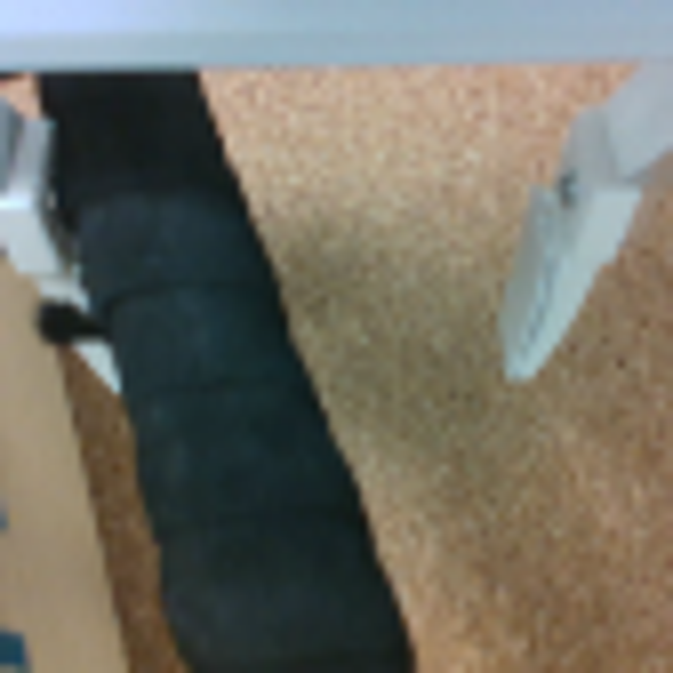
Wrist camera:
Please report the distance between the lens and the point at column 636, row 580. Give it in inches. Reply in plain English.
Along the camera's viewing axis, the point at column 636, row 580 is 9.6 inches out.
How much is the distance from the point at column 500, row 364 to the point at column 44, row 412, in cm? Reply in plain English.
The vector from the point at column 500, row 364 to the point at column 44, row 412 has a length of 14.4 centimetres.
